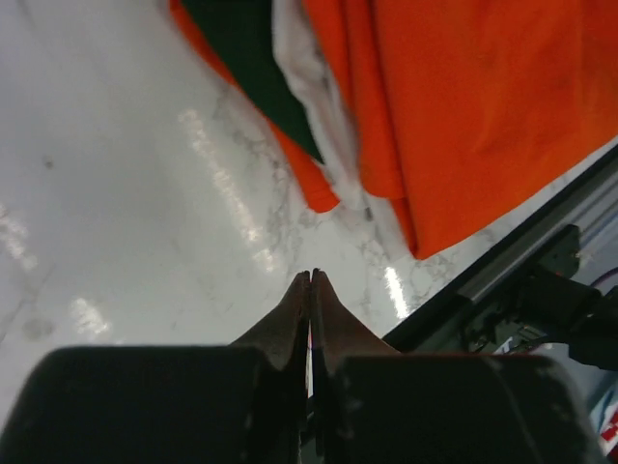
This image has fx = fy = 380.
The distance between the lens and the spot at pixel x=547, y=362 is 34mm.
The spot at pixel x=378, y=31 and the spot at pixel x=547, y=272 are 353mm apart.
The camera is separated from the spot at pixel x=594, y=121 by 206mm.
